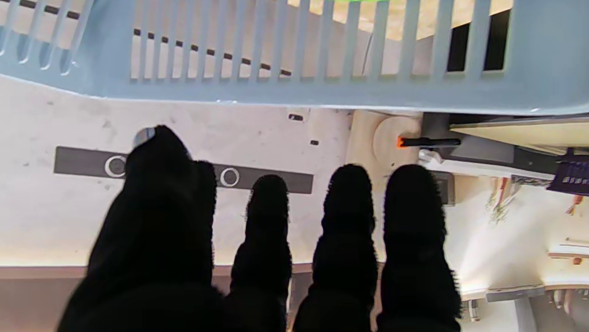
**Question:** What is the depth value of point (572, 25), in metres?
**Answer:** 0.187

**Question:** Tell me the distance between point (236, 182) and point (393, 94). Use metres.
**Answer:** 0.320

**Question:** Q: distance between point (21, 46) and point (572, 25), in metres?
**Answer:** 0.418

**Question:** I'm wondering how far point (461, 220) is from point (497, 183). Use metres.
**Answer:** 0.274

